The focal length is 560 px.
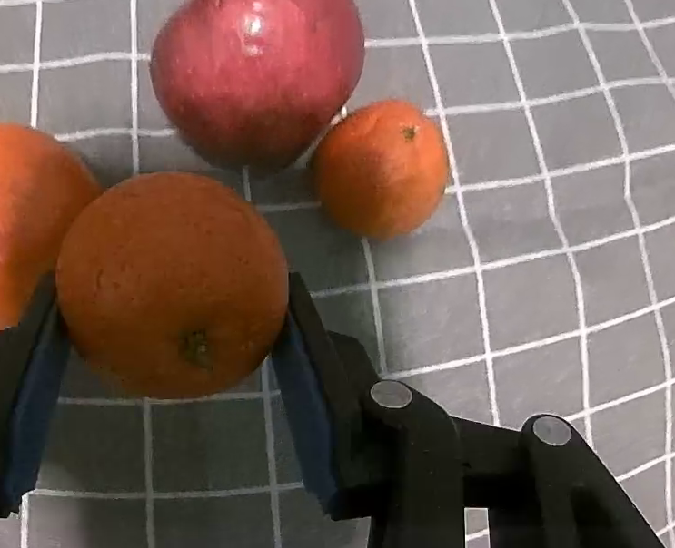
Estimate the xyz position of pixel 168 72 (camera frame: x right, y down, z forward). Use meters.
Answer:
(-0.048, -0.058, 0.149)

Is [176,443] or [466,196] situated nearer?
[176,443]

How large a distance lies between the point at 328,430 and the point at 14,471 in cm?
4.3

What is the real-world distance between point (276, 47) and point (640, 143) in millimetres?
170

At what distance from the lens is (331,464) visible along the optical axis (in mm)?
75

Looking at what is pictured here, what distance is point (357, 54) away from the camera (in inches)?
6.43

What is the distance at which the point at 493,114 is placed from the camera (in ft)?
0.716

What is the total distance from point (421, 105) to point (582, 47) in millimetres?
89

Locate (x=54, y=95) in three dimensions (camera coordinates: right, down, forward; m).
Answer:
(-0.105, -0.066, 0.183)

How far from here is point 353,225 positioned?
18.2cm

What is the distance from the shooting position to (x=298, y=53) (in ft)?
0.479

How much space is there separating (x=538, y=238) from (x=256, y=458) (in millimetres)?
129

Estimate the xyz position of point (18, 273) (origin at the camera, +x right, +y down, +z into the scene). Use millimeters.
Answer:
(-82, 3, 130)

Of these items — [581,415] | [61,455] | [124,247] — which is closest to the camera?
[124,247]

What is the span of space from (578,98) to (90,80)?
0.204 metres

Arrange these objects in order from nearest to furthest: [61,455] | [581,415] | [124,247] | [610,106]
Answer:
[124,247], [61,455], [581,415], [610,106]

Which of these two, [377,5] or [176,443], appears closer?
[176,443]

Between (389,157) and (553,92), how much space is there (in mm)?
105

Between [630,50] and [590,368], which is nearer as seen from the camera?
[590,368]

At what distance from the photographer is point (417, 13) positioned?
0.221 meters

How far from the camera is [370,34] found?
215 millimetres

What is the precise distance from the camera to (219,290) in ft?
0.302

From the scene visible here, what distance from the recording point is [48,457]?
6.27 inches
